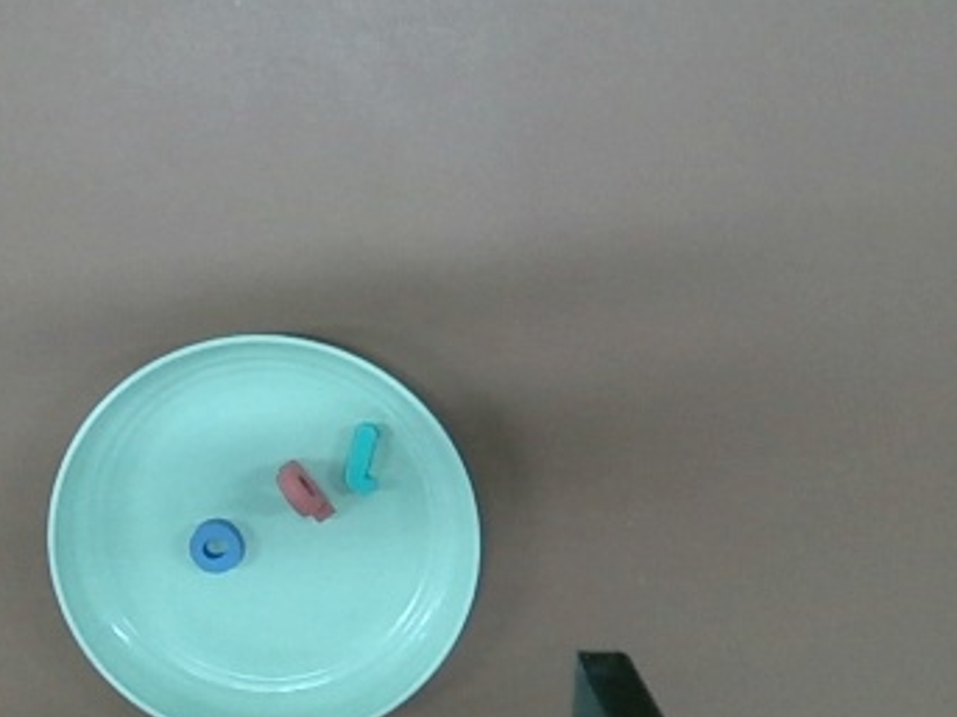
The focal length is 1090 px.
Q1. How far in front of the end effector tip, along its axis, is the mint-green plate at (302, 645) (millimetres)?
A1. around 342 mm

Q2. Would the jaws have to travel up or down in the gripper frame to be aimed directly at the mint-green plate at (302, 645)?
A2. down

